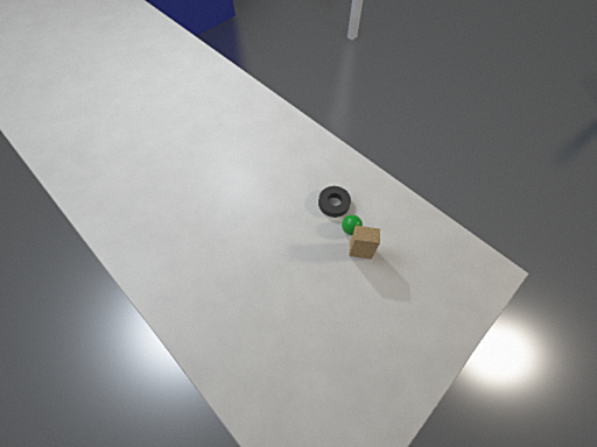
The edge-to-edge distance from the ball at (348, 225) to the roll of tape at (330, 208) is 16 mm.
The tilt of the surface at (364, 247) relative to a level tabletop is 89 deg.
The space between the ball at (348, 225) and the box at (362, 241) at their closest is 9 mm.
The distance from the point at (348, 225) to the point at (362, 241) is 67 mm.
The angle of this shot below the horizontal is 62 deg.
